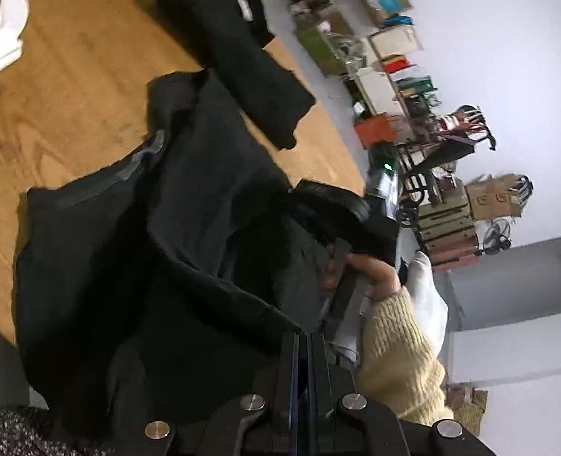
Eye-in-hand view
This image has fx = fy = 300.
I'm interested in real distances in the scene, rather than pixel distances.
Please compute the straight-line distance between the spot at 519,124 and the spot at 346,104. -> 1.71 metres
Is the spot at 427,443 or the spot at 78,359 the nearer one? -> the spot at 427,443
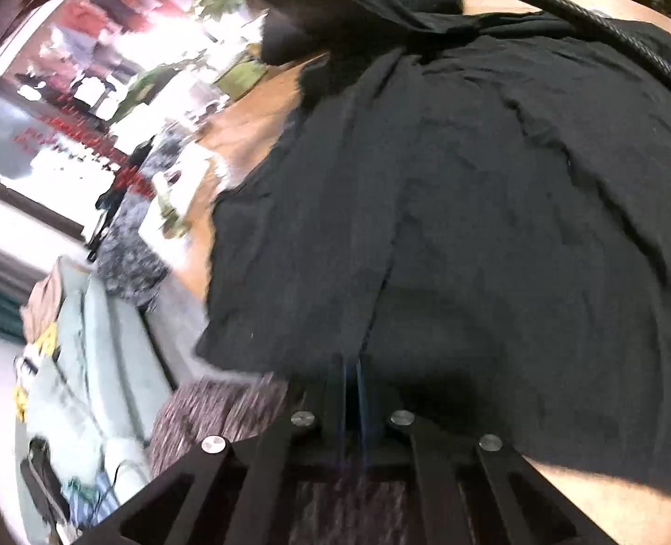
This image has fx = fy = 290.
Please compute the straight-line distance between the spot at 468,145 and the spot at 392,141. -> 0.05 metres
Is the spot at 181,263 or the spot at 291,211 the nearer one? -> the spot at 291,211
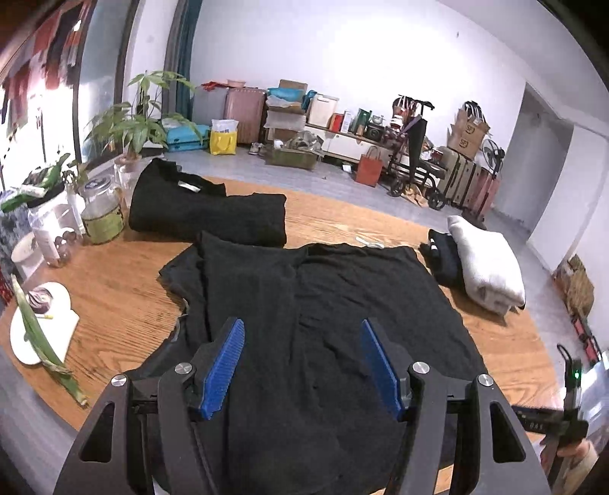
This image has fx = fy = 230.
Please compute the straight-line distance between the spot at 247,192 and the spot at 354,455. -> 0.60 metres
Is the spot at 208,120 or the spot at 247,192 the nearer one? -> the spot at 247,192
